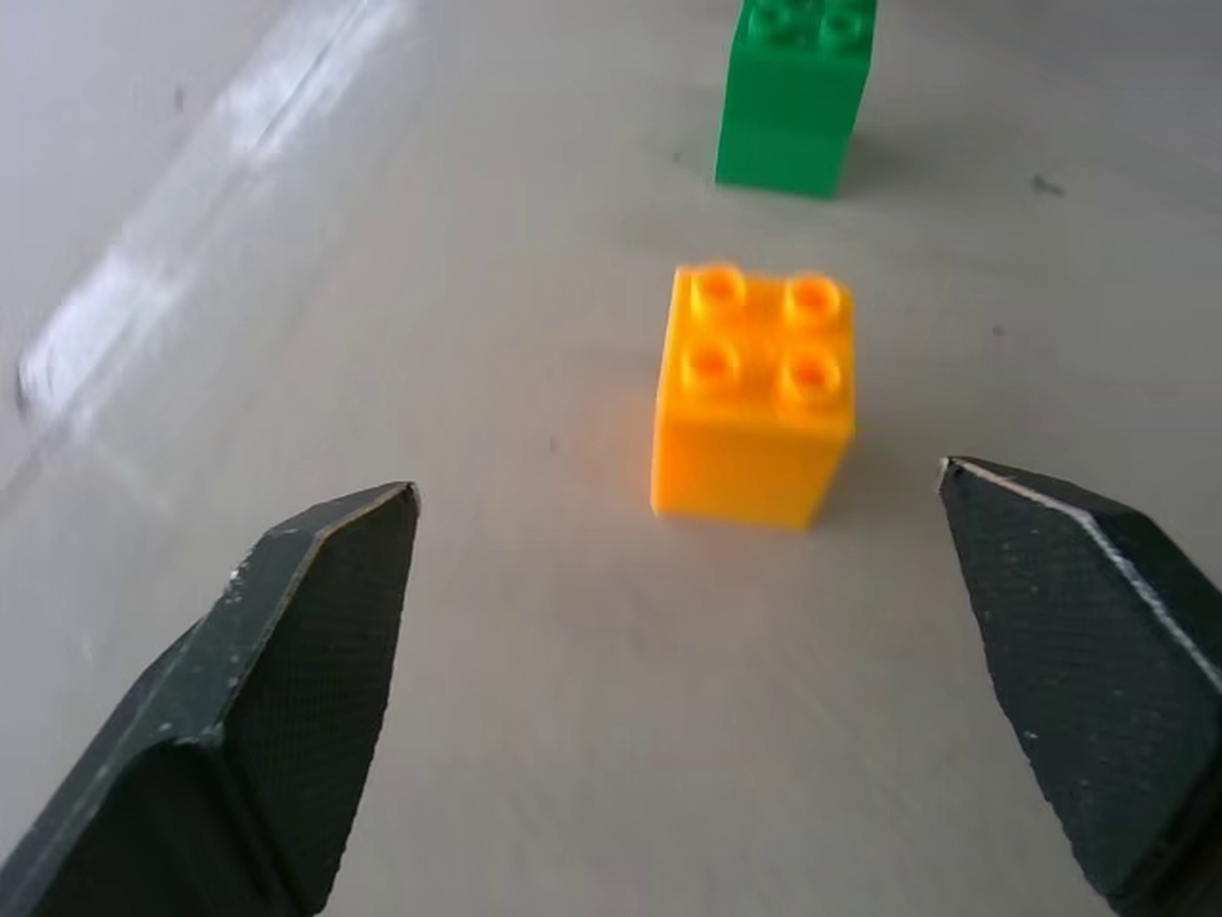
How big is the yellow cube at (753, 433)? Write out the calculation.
True size ≈ 4.5 cm
Edges: (744, 520), (770, 278)
Apparent size = √((770 − 744)² + (520 − 278)²) = 243 px
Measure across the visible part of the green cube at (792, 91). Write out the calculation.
True size ≈ 3.0 cm
Edges: (728, 83), (859, 100)
Apparent size = √((859 − 728)² + (100 − 83)²) = 132 px
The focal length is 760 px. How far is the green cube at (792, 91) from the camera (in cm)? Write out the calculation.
Depth = focal length × true size ÷ apparent size = 760 × 3.0 ÷ 132 = 17.3 cm
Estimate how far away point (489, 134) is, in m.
0.20
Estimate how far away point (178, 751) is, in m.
0.06
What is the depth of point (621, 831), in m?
0.12
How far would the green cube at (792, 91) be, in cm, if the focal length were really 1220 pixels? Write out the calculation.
Depth = focal length × true size ÷ apparent size = 1220 × 3.0 ÷ 132 = 27.7 cm
